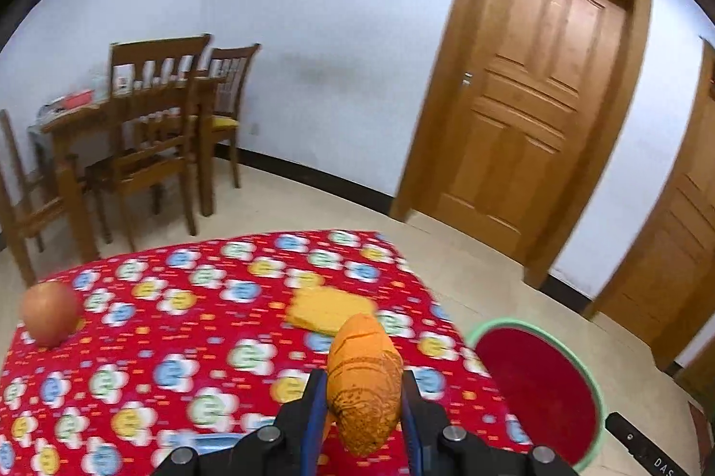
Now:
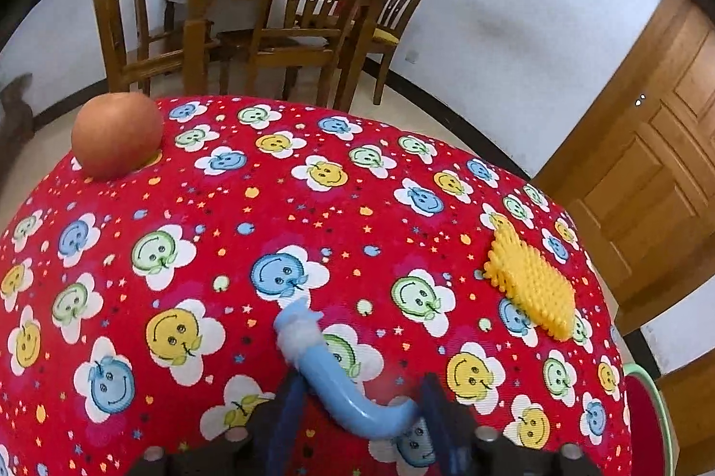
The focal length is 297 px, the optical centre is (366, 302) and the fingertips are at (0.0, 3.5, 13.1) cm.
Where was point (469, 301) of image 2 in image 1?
[282, 345]
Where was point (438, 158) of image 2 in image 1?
[254, 251]
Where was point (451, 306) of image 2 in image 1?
[271, 353]
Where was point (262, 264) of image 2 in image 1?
[159, 371]
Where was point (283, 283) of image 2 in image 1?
[172, 377]
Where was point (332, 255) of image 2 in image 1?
[194, 352]
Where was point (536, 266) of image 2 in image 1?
[331, 300]
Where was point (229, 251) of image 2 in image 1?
[141, 370]
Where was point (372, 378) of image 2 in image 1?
[231, 410]
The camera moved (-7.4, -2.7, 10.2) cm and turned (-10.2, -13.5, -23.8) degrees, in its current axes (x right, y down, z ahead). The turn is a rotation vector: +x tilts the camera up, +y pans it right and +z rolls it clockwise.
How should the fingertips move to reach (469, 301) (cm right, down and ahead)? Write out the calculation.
In image 1: (282, 345)
Lens distortion: too large to triangulate
Estimated depth ~ 16.7 cm
Right of the camera ~ 6.1 cm
Down from the camera ~ -0.1 cm
Offset = (right, down, depth) - fingertips = (6.1, -0.1, 16.7) - (0.0, 3.5, 13.1) = (6.1, -3.6, 3.6) cm
If I closed now, would that point be between the fingertips? no
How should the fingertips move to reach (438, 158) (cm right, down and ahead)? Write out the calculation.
In image 1: (254, 251)
Lens distortion: too large to triangulate
Estimated depth ~ 24.1 cm
Right of the camera ~ 6.5 cm
Down from the camera ~ -13.1 cm
Offset = (right, down, depth) - fingertips = (6.5, -13.1, 24.1) - (0.0, 3.5, 13.1) = (6.5, -16.6, 11.0) cm
If I closed now, would that point be between the fingertips? no
